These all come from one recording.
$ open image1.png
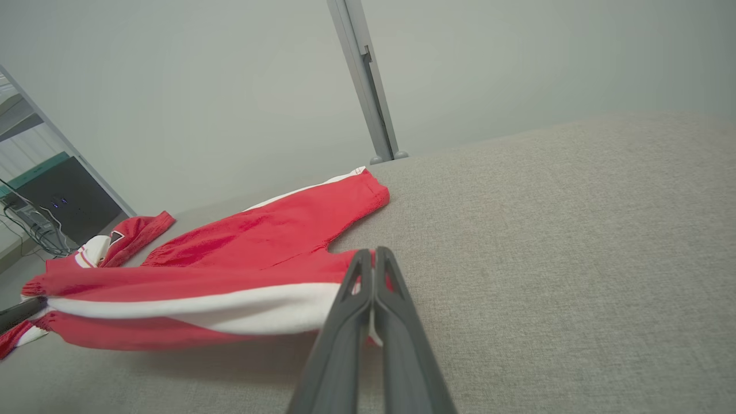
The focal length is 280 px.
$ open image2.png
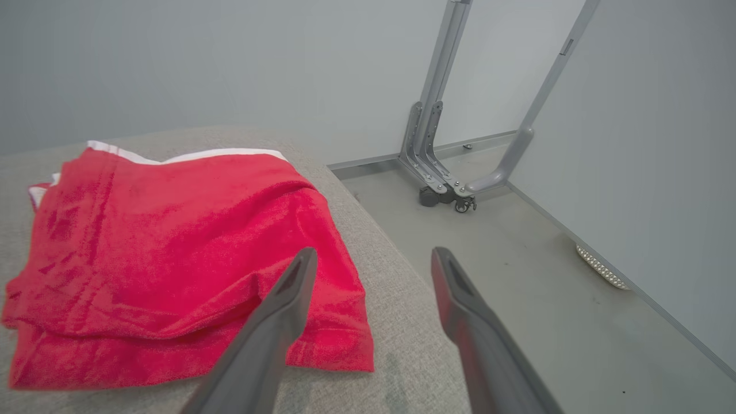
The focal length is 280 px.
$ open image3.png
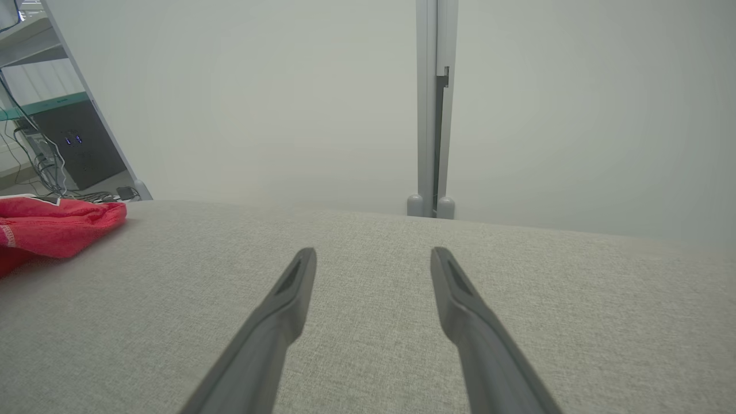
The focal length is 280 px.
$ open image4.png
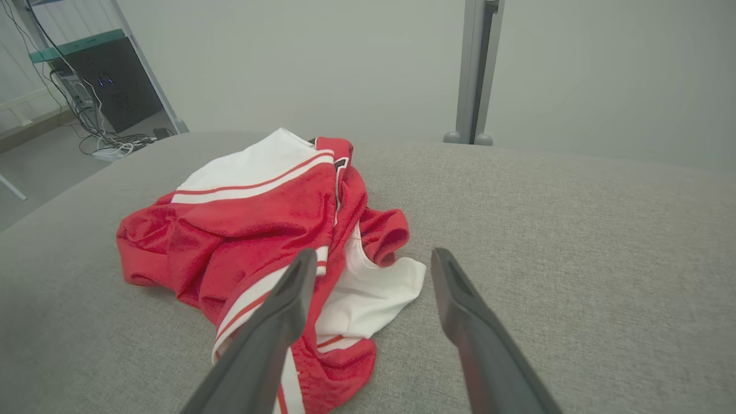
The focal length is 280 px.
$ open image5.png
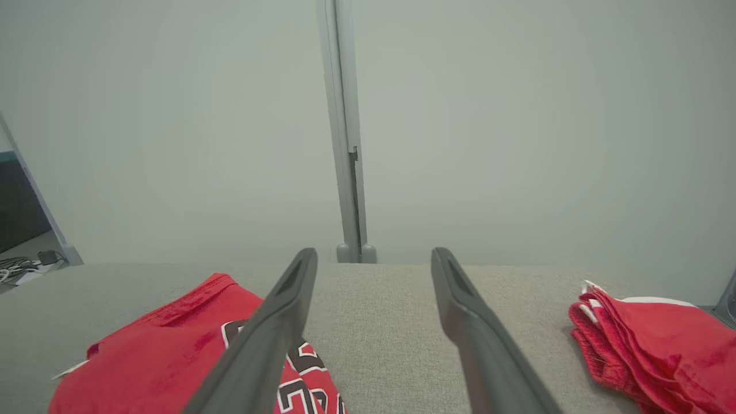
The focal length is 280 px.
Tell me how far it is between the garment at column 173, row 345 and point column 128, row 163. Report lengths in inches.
Straight line: 30.7 inches.

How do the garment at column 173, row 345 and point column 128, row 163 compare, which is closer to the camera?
The garment at column 173, row 345 is nearer the lens.

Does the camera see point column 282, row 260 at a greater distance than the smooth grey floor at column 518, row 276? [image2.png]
Nope

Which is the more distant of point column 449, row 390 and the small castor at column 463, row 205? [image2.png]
The farther one is the small castor at column 463, row 205.

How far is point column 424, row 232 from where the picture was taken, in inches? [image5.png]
Roughly 29.1 inches from the viewpoint.

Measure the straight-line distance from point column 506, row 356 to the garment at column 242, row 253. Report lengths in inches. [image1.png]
Best guess: 11.5 inches.

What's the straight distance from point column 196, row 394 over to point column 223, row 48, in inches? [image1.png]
Looks like 29.7 inches.

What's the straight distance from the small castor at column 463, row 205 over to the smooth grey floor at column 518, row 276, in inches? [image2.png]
I'd say 9.5 inches.

